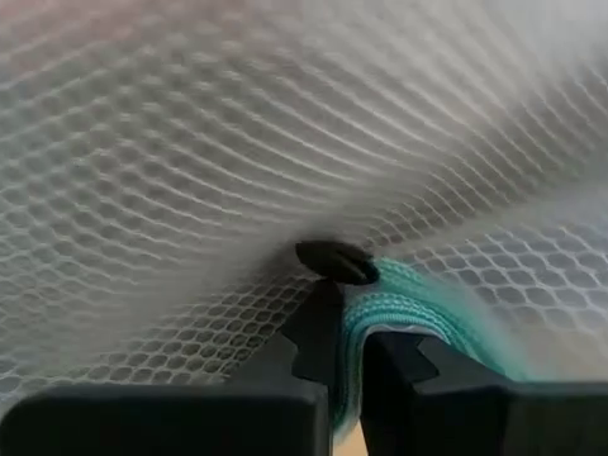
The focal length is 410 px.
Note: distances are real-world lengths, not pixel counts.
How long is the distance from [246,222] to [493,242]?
6.6cm

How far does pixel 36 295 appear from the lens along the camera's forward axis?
93 mm

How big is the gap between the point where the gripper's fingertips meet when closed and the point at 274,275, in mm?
19

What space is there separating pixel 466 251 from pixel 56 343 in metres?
0.106

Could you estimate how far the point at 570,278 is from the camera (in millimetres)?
108

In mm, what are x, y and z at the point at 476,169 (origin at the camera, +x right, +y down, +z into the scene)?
(43, -15, 102)

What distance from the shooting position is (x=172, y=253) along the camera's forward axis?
9.6 cm

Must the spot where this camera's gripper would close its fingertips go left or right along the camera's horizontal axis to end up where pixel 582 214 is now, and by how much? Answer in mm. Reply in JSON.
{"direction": "right", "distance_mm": 64}

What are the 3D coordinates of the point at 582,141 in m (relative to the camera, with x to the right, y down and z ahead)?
(0.071, -0.022, 0.104)

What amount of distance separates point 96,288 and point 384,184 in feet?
0.237

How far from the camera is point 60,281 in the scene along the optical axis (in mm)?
93

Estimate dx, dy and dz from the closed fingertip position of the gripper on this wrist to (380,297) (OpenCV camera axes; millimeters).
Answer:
(7, -3, -17)

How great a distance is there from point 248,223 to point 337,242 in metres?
0.024

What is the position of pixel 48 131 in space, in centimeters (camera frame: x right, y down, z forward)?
(-5.3, -2.0, 8.4)

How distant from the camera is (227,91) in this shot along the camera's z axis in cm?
8.4

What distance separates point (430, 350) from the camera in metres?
0.067

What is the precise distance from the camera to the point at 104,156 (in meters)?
0.085

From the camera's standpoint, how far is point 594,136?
0.104 meters

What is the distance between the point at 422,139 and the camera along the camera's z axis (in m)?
0.095

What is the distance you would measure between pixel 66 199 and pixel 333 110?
6.0 centimetres
